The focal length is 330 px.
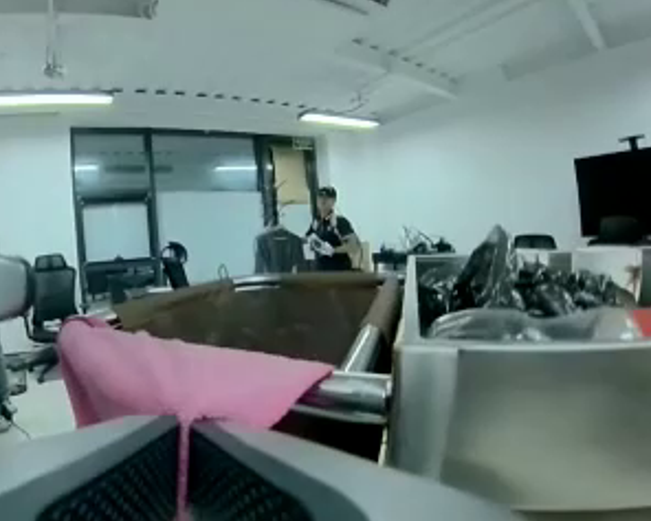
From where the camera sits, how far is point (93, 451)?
6.5 cm

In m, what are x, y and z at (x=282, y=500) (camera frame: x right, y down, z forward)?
(-0.006, 0.057, 0.072)

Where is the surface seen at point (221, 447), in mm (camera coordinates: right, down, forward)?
(-27, 57, 90)

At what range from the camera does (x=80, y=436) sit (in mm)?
71

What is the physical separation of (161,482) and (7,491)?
2.20 inches

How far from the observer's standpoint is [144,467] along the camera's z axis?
0.256 ft

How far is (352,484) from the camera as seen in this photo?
0.251ft

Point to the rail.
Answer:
(363, 394)

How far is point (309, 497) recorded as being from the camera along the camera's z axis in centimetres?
7.0

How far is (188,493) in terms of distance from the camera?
0.327 feet

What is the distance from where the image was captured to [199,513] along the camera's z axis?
98 millimetres

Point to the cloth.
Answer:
[174,372]

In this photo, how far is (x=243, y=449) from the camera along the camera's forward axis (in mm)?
89
